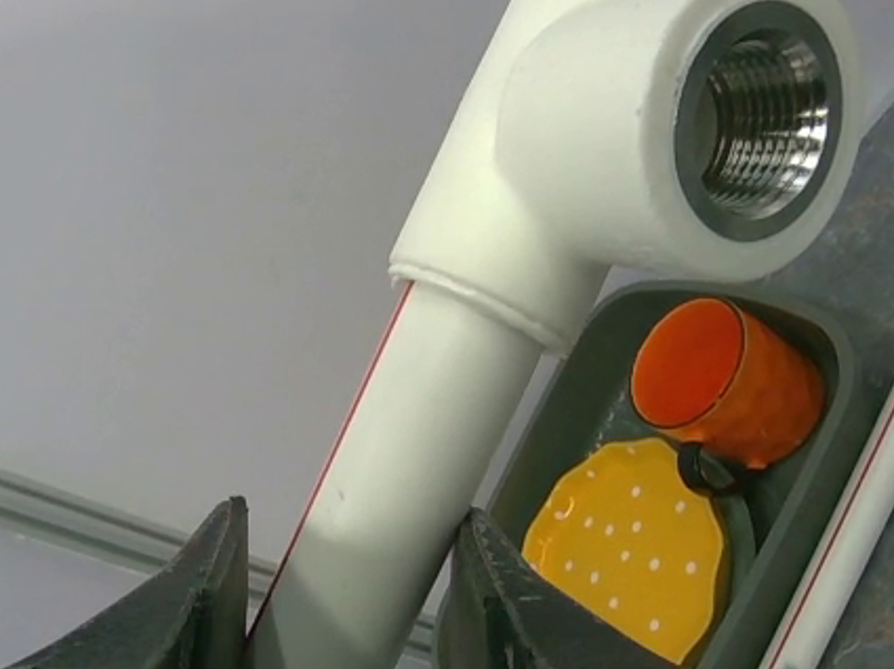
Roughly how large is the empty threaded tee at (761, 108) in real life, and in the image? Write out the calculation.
Physical size ≈ 2.8 cm
Endpoints: (728, 239), (788, 3)
Size in pixels = sqrt((788 - 728)^2 + (239 - 3)^2) = 244 px
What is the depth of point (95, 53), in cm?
48.8
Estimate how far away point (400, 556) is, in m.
0.129
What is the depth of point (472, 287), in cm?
12.2
